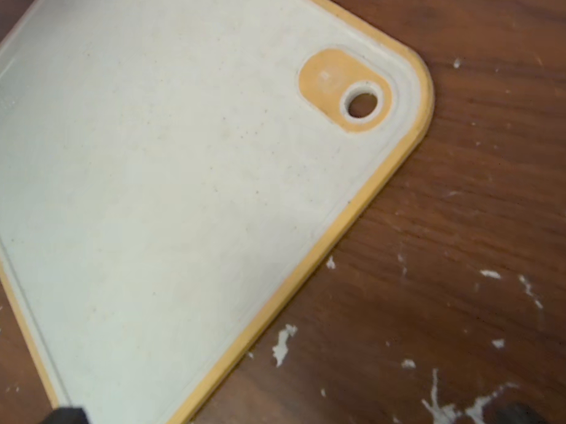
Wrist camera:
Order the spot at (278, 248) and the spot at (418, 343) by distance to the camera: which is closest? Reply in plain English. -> The spot at (418, 343) is nearer the lens.
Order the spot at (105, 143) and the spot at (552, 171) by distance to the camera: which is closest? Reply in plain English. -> The spot at (552, 171) is nearer the lens.
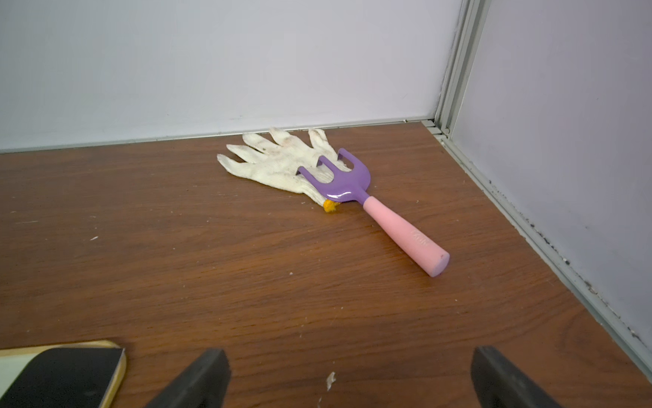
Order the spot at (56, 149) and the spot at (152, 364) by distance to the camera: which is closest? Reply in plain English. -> The spot at (152, 364) is nearer the lens.
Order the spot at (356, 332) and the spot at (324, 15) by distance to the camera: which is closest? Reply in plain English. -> The spot at (356, 332) is nearer the lens.
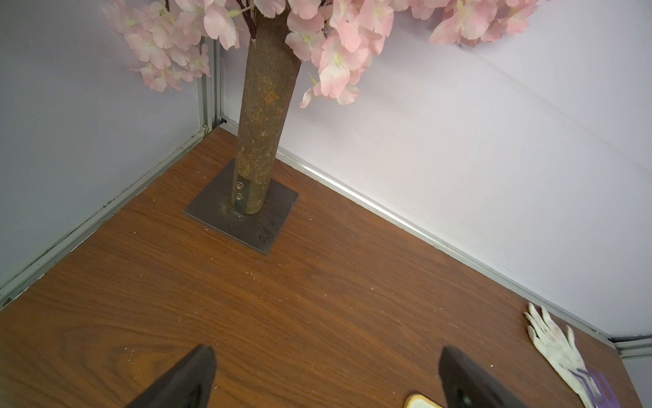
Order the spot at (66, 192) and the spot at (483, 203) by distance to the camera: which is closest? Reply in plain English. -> The spot at (66, 192) is nearer the lens.
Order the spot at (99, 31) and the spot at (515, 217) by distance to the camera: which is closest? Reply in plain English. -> The spot at (99, 31) is nearer the lens.
